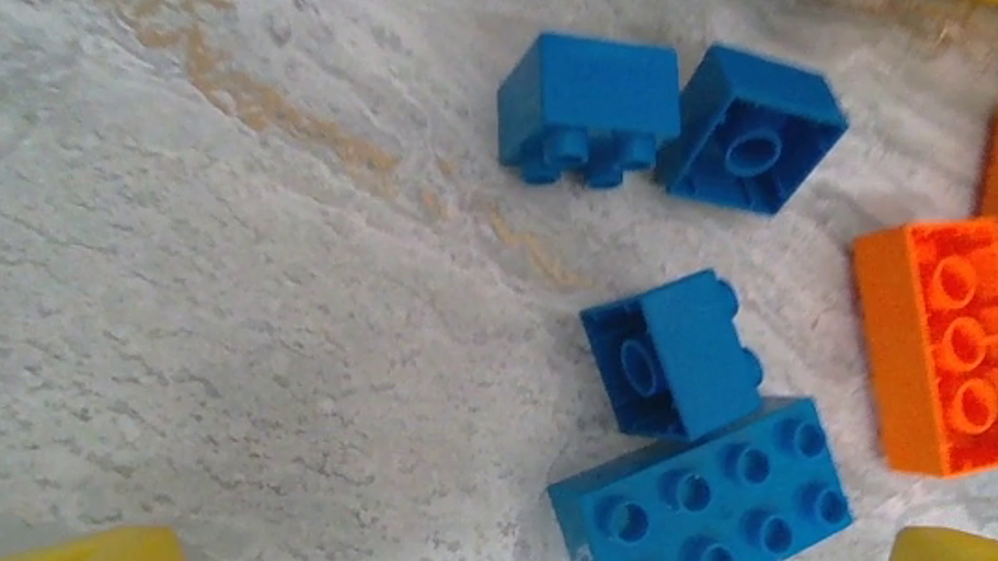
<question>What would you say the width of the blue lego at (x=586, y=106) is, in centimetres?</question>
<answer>4.1</answer>
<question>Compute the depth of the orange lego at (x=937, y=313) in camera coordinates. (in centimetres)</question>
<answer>18.9</answer>
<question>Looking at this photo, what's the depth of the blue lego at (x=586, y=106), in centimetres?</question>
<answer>14.8</answer>
